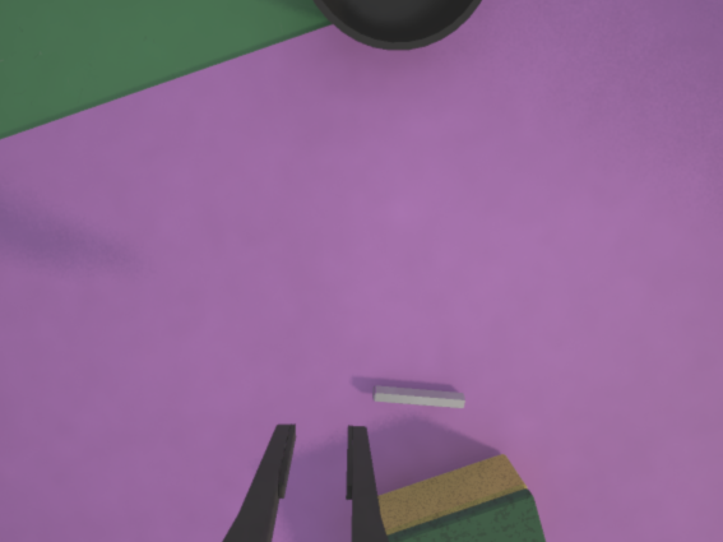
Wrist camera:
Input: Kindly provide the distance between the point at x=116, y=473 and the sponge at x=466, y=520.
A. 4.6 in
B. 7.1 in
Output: B. 7.1 in
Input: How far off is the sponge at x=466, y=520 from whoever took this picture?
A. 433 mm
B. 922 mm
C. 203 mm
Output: C. 203 mm
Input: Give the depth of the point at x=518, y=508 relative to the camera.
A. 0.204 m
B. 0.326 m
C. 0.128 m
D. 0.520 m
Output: A. 0.204 m
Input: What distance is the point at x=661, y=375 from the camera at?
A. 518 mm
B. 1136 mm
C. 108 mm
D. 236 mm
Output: D. 236 mm
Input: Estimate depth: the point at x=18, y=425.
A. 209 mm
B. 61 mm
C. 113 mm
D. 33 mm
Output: A. 209 mm
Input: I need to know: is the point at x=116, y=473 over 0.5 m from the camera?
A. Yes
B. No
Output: B. No
